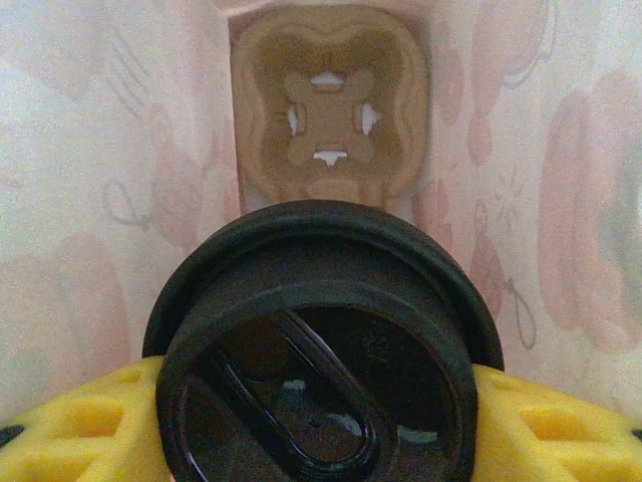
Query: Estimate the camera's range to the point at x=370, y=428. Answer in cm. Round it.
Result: 8 centimeters
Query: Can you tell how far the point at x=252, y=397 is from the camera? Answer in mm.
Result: 82 millimeters
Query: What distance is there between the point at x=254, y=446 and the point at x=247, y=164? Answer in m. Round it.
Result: 0.16 meters
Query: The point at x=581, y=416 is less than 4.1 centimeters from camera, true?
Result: nope
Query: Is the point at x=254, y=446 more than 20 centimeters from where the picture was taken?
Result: nope
